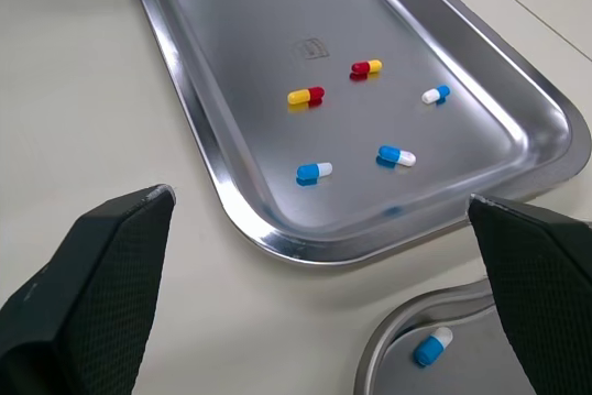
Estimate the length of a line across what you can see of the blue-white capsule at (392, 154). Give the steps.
Physical span ≈ 2.0 cm
Endpoints: (378, 150), (414, 160)
Span in the image = sqrt((414 - 378)^2 + (160 - 150)^2) = 37 px
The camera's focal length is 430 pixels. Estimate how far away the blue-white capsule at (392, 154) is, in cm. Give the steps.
Depth = focal length * physical span / span in the image = 430 * 2.0 / 37 = 23.2 cm
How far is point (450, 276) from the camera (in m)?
0.197
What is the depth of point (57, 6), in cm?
29.5
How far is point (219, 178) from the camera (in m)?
0.191
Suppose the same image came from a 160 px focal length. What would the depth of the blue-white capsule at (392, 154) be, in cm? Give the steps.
Depth = focal length * physical span / span in the image = 160 * 2.0 / 37 = 8.6 cm
